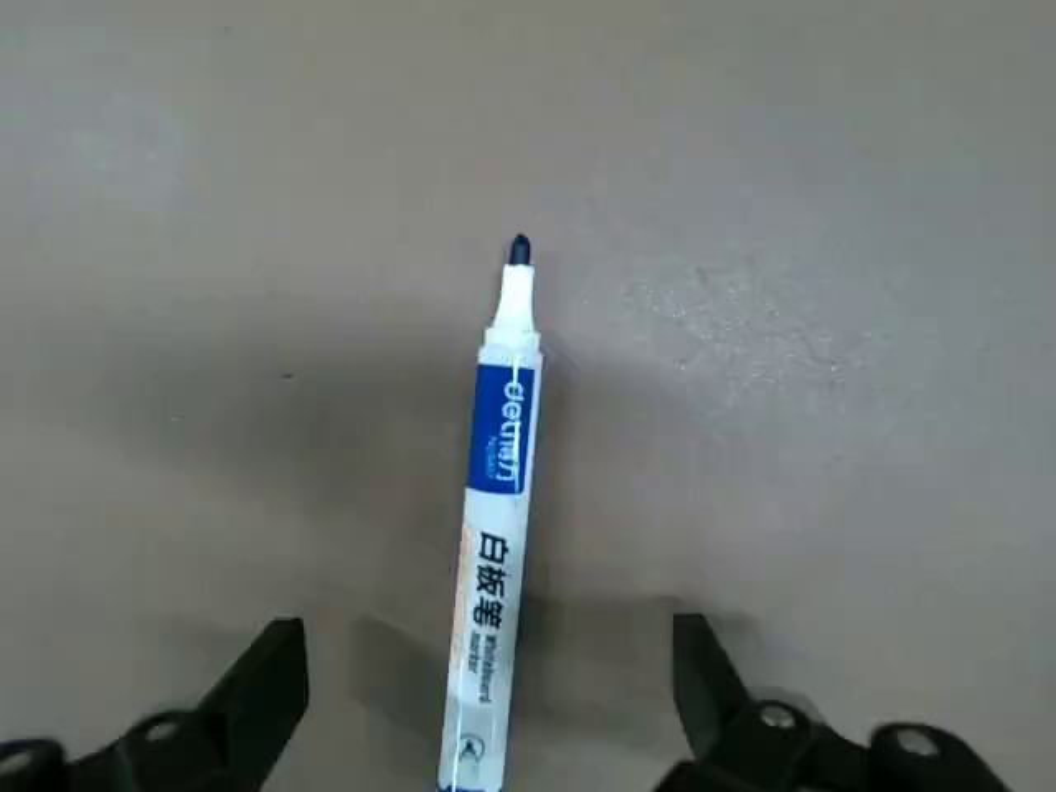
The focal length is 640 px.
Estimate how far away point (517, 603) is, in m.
0.148
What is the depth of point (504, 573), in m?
0.144
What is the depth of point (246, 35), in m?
0.155
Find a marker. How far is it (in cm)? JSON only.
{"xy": [495, 513], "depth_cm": 14.3}
